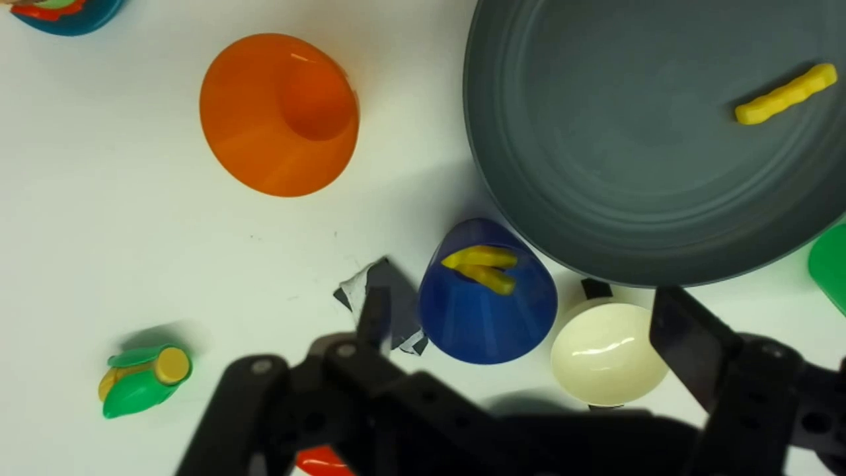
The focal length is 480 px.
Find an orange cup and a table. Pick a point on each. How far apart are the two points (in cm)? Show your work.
Orange cup: at (264, 139), depth ≈ 28.8 cm
Table: at (179, 218), depth ≈ 34.4 cm
Difference in the image plane ≈ 9.0 cm
Depth difference = 34.4 - 28.8 = 5.6 cm
Distance = sqrt(difference in the image plane^2 + depth difference^2) = sqrt(9.0^2 + 5.6^2) = 10.6 cm
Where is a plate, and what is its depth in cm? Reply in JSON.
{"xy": [628, 145], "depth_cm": 30.9}
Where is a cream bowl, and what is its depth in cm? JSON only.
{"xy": [608, 357], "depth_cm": 35.4}
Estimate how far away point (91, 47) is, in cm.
30.4
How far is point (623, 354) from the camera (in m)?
0.350
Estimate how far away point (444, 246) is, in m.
0.295
